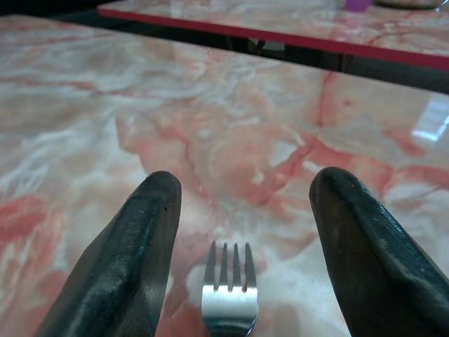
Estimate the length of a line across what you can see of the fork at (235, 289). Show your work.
Actual size ~ 2.6 cm
Endpoints: (202, 289), (257, 289)
Apparent size = 257 - 202 = 55 px
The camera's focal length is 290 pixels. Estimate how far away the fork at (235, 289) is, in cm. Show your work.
Distance = focal length * actual size / apparent size = 290 * 2.6 / 55 = 13.7 cm
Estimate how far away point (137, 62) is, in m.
0.399
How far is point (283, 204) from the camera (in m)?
0.187
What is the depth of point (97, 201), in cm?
19.0
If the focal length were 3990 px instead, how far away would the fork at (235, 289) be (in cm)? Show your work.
Distance = focal length * actual size / apparent size = 3990 * 2.6 / 55 = 188.6 cm
